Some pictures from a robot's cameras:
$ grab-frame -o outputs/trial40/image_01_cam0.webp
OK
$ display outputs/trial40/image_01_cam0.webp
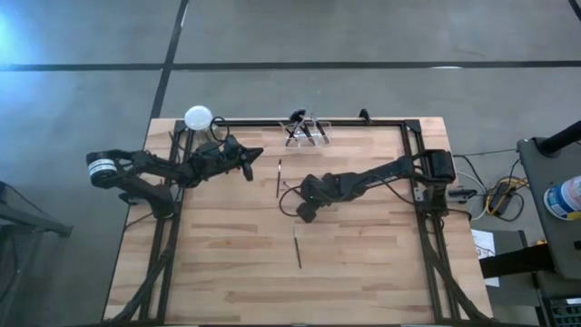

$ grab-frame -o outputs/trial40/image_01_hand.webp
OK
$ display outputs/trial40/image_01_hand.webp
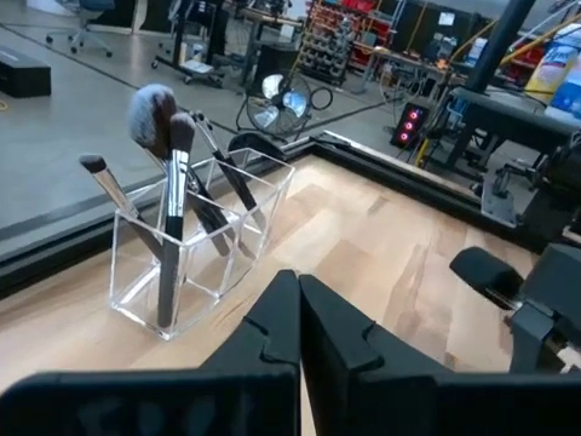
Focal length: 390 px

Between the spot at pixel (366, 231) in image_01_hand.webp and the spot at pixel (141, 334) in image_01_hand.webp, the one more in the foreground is the spot at pixel (141, 334) in image_01_hand.webp.
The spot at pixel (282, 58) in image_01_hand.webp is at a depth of 359.3 cm.
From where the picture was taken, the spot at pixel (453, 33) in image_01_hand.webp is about 455.4 cm away.
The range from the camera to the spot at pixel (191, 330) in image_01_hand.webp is 26.9 cm.
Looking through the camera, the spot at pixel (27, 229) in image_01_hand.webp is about 150.8 cm away.
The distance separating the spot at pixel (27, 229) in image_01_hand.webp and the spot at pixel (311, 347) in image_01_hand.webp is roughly 178.0 cm.
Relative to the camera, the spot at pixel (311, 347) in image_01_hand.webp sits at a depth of 8.4 cm.
